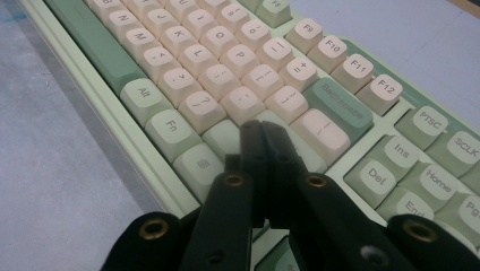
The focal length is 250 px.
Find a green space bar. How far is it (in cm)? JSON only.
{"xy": [119, 70], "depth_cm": 12.3}
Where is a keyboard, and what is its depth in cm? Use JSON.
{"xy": [186, 67], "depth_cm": 13.4}
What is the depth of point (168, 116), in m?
0.113
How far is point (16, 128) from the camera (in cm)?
12.8
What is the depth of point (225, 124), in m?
0.115
